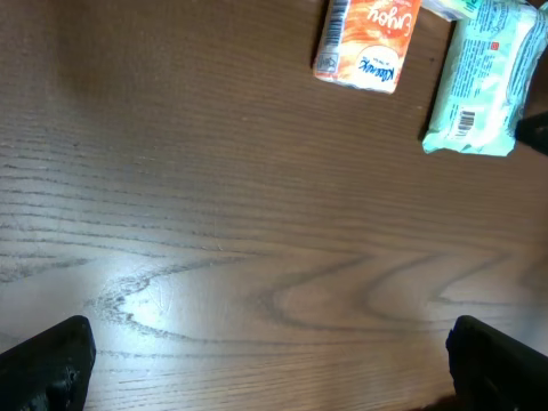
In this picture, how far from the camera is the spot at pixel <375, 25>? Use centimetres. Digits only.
22.0

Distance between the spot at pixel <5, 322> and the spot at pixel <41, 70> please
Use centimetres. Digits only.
15.0

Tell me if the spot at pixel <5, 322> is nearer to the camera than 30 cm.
Yep

